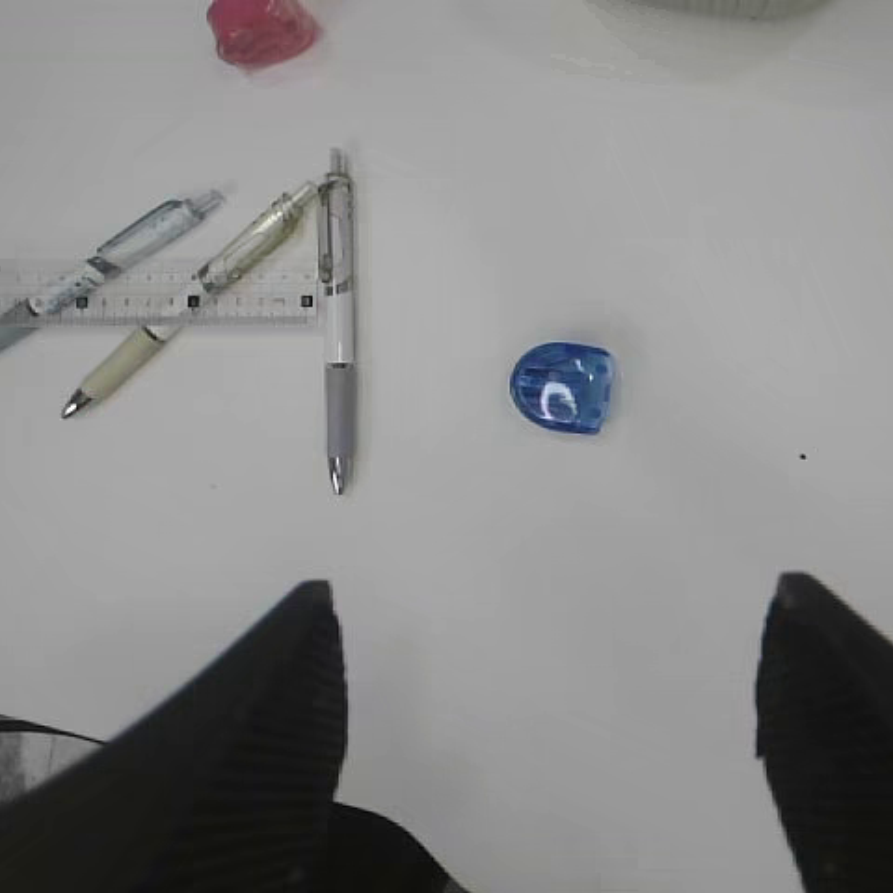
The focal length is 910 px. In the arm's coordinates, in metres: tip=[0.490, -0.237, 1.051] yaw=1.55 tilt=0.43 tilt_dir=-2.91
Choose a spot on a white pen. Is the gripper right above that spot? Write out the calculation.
White pen: at (337, 242)
Spot straight below the gripper: (605, 463)
Offset right in the picture ≈ -0.114 m
Offset up in the picture ≈ 0.096 m
Picture right, in the arm's axes = (cos(yaw), sin(yaw)) = (cos(1.55), sin(1.55)) = (0.021, 1.000)
Picture up, in the arm's axes = (-sin(yaw), cos(yaw)) = (-1.000, 0.021)
Move = offset right * picture right + offset up * picture up = -0.114 * (0.021, 1.000) + 0.096 * (-1.000, 0.021) = (-0.098, -0.112) m
Goal = tip + move = (0.490, -0.237) + (-0.098, -0.112) = (0.392, -0.349) m
Length of the move = sqrt((-0.098)^2 + (-0.112)^2) = 0.149 m
Lined up (within 0.02 m)? 0.149 >= 0.02, so no
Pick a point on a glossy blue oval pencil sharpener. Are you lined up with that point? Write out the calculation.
Glossy blue oval pencil sharpener: at (560, 386)
Spot straight below the gripper: (605, 463)
Offset right in the picture ≈ -0.017 m
Offset up in the picture ≈ 0.033 m
Picture right, in the arm's axes = (cos(yaw), sin(yaw)) = (cos(1.55), sin(1.55)) = (0.021, 1.000)
Picture up, in the arm's axes = (-sin(yaw), cos(yaw)) = (-1.000, 0.021)
Move = offset right * picture right + offset up * picture up = -0.017 * (0.021, 1.000) + 0.033 * (-1.000, 0.021) = (-0.033, -0.016) m
Goal = tip + move = (0.490, -0.237) + (-0.033, -0.016) = (0.457, -0.253) m
Length of the move = sqrt((-0.033)^2 + (-0.016)^2) = 0.037 m
Lined up (within 0.02 m)? 0.037 >= 0.02, so no
